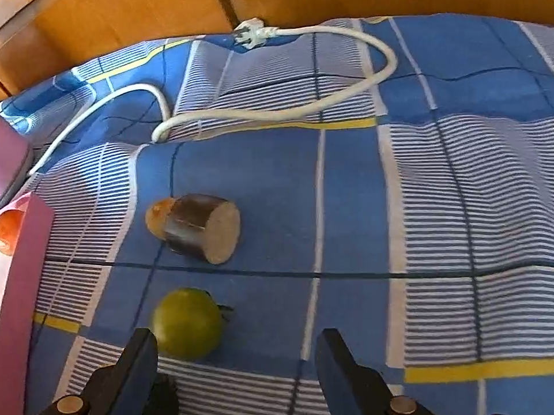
The estimated width of the green fruit @ 186,325 is 3 centimetres.
From the viewpoint of this photo, the cloth @ 494,221 is 14 centimetres away.
In this image, the depth of the green fruit @ 186,325 is roughly 15 centimetres.
